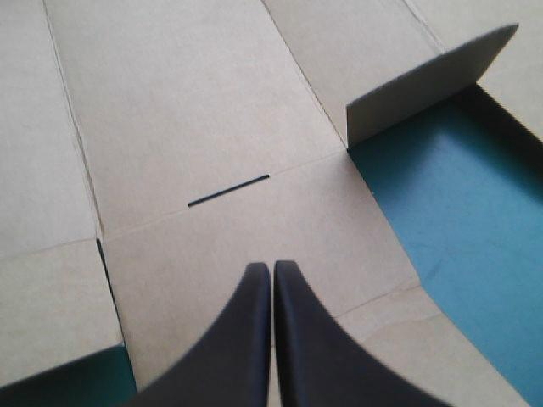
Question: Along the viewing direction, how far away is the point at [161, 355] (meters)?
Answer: ~0.246 m

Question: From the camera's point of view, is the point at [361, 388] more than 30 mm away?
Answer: yes

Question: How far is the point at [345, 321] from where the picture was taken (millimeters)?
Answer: ~255 mm

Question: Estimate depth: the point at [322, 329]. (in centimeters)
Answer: ~8.1 cm

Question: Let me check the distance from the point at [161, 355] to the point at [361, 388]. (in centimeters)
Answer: ~21.1 cm

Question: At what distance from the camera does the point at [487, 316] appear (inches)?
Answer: ~10.1 in

